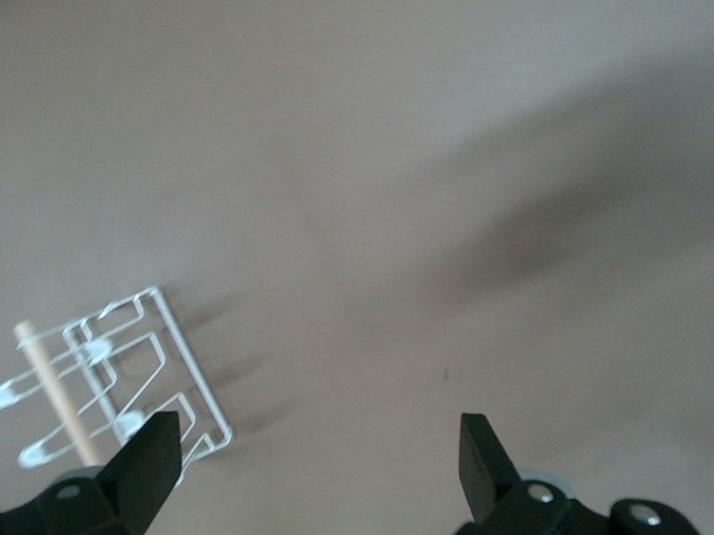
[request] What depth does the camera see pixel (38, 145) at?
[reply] 0.590 m.
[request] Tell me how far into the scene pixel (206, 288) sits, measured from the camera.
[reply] 0.614 m.
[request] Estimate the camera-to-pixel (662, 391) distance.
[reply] 0.650 m.
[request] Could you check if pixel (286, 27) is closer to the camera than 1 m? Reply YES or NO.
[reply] YES.
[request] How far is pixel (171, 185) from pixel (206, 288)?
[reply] 0.140 m.
